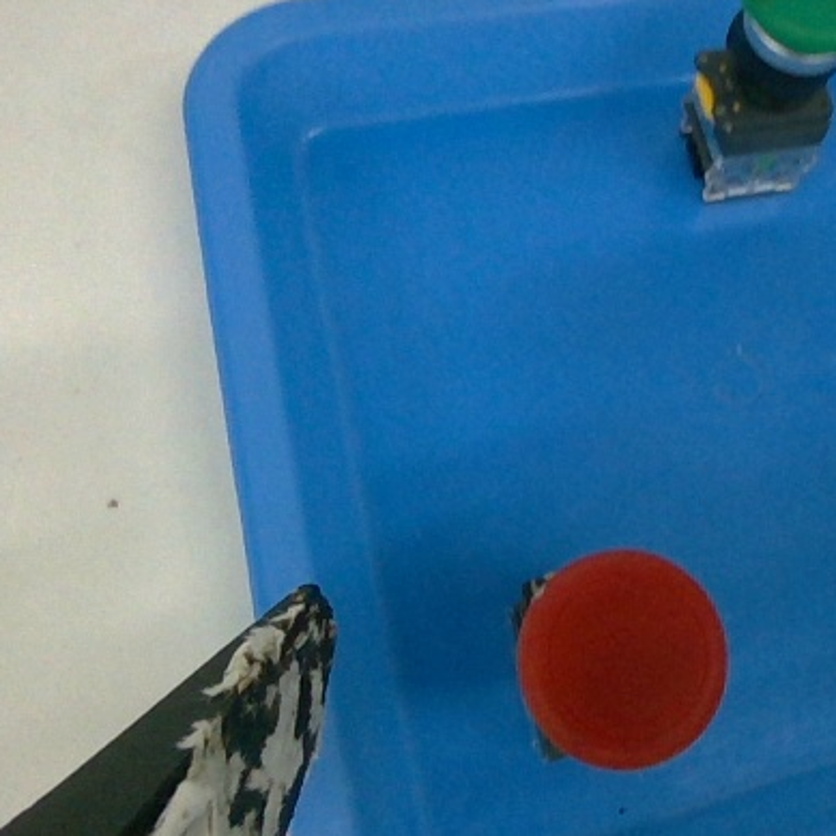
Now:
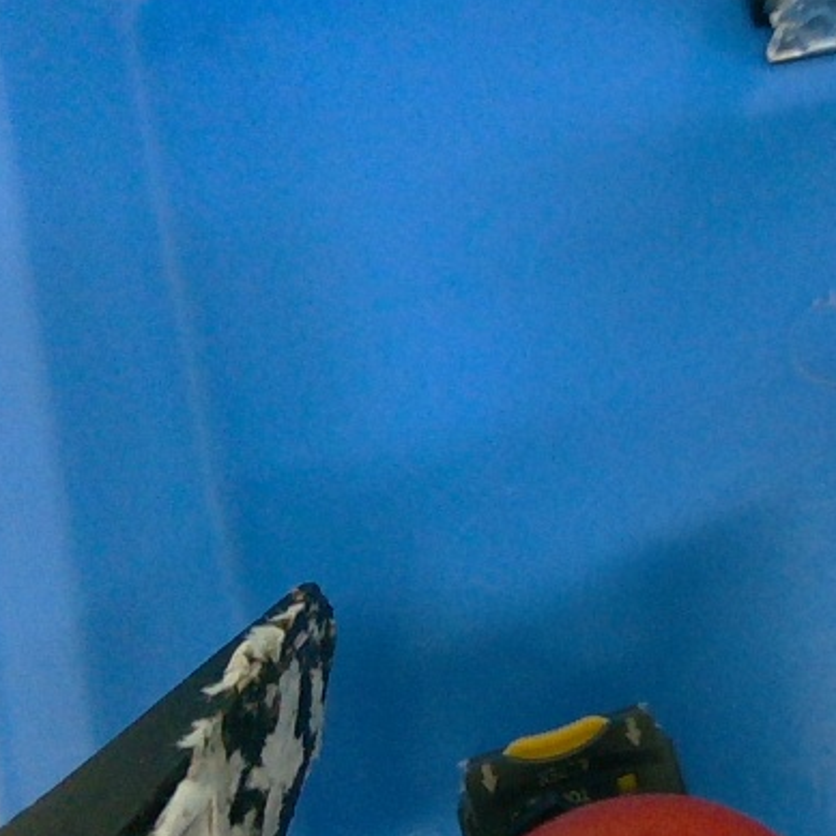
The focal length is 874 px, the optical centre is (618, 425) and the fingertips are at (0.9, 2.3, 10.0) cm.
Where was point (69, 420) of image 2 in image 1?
[289, 408]
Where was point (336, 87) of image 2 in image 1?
[426, 206]
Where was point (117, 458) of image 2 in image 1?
[309, 436]
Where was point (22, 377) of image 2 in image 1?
[268, 382]
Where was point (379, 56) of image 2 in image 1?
[454, 188]
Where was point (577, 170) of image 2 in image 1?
[579, 265]
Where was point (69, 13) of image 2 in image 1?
[273, 154]
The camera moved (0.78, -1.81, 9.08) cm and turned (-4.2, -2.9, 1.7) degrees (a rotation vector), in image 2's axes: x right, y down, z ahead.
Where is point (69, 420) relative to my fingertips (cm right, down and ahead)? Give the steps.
In image 1: (289, 408)
Lens distortion: small
With the camera's turn undone = (289, 408) rotated by (4.2, 2.9, -1.7) degrees = (336, 354)
Parallax in x = 336 − 69 = 267 px
Pixels from centre = 336 − 618 = -282 px
Depth = (focal length × move right − pixels from centre × move ahead) ÷ parallax = (874 × 0.78 − (-282) × 9.08) ÷ 267 = (681.72 − (-2560.56)) ÷ 267 = 3242.28 ÷ 267 = 12.1 cm
Right of the camera = (x − centre x) × depth ÷ focal length = (69 − 618) × 12.1 ÷ 874 = -7.6 cm
Down from the camera = (y − centre y) × depth ÷ focal length = (420 − 425) × 12.1 ÷ 874 = -0.1 cm
From the fingertips = (right, down, depth) − fingertips = (-7.6, -0.1, 12.1) − (0.9, 2.3, 10.0) = (-8.5, -2.4, 2.1) cm
Is that point where the fingertips would close? no
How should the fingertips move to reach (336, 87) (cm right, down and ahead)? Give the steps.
In image 1: (426, 206)
Lens distortion: small
With the camera's turn undone = (426, 206) rotated by (4.2, 2.9, -1.7) degrees = (461, 144)
Parallax in x = 461 − 336 = 125 px
Pixels from centre = 461 − 618 = -157 px
Depth = (focal length × move right − pixels from centre × move ahead) ÷ parallax = (874 × 0.78 − (-157) × 9.08) ÷ 125 = (681.72 − (-1425.56)) ÷ 125 = 2107.28 ÷ 125 = 16.9 cm
Right of the camera = (x − centre x) × depth ÷ focal length = (336 − 618) × 16.9 ÷ 874 = -5.5 cm
Down from the camera = (y − centre y) × depth ÷ focal length = (87 − 425) × 16.9 ÷ 874 = -6.5 cm
From the fingertips = (right, down, depth) − fingertips = (-5.5, -6.5, 16.9) − (0.9, 2.3, 10.0) = (-6.4, -8.8, 6.9) cm
Is that point where the fingertips would close? no
